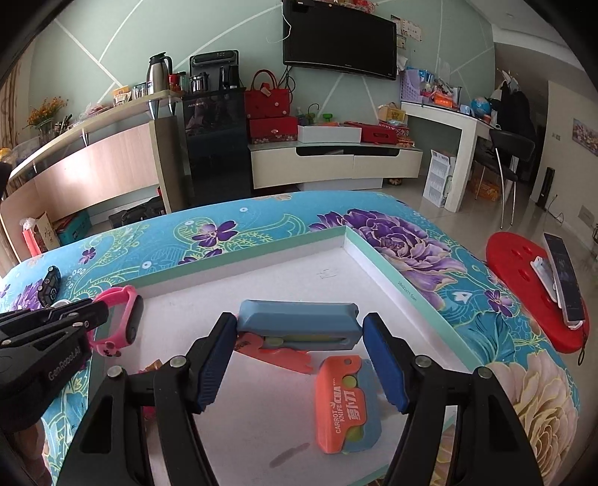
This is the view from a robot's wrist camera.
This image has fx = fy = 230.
[INFO] camera-to-point at x=105, y=275 distance: 10 inches
[INFO] nearer of the point at x=360, y=430 and the point at x=134, y=313: The point at x=360, y=430
[INFO] distance from camera to the point at x=327, y=318: 4 inches
[INFO] the point at x=346, y=88 camera depth: 54 inches
[INFO] the point at x=327, y=318 → the point at x=346, y=88 length: 73 inches
